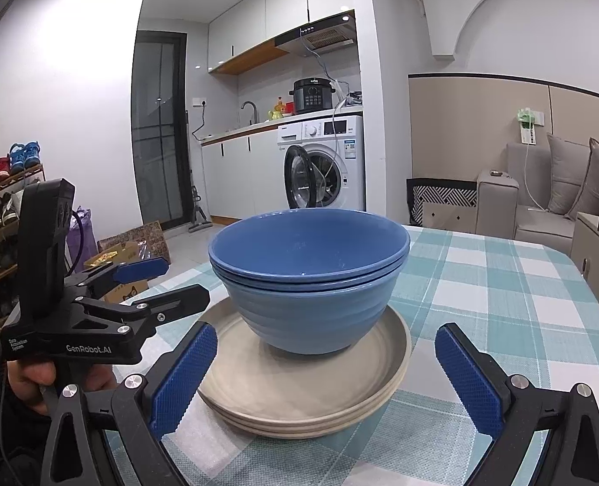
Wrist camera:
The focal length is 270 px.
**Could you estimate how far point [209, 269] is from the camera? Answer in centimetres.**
47 centimetres.

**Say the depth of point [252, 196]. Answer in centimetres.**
222 centimetres.

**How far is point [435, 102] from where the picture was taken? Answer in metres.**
1.48 metres.

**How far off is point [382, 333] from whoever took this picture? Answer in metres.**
0.23 metres.

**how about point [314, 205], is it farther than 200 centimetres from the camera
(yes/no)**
No.

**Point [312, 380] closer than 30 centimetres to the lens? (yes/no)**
Yes.

